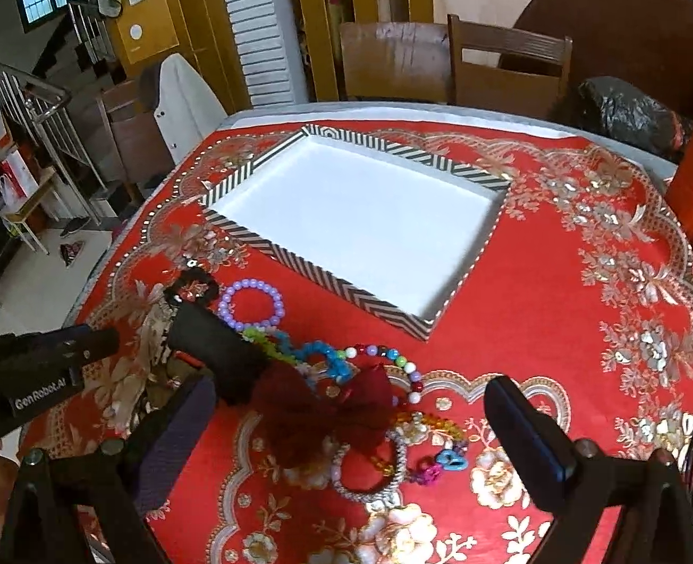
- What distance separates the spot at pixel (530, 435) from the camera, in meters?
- 0.07m
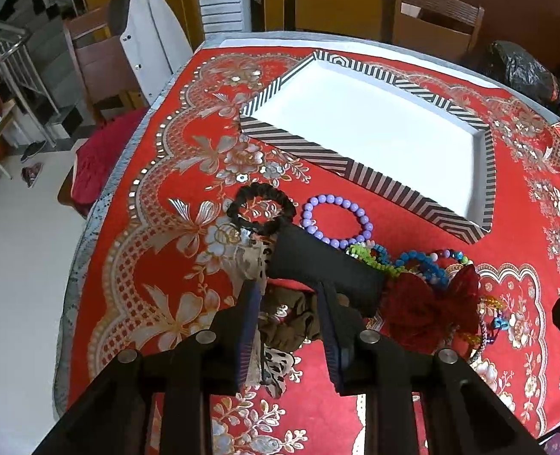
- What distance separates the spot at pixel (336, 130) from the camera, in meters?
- 0.33m
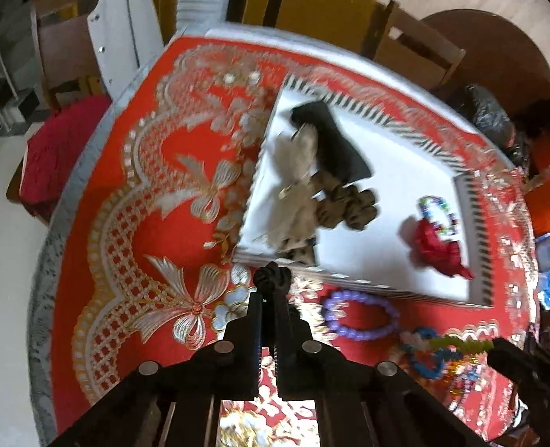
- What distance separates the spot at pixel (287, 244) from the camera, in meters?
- 0.18m
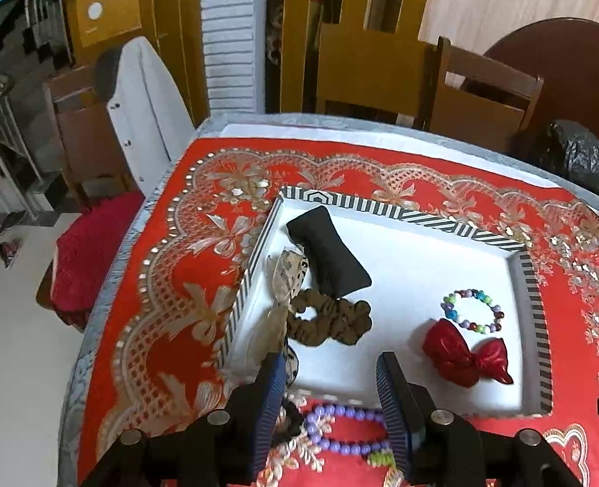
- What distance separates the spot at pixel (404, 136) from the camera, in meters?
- 0.52m
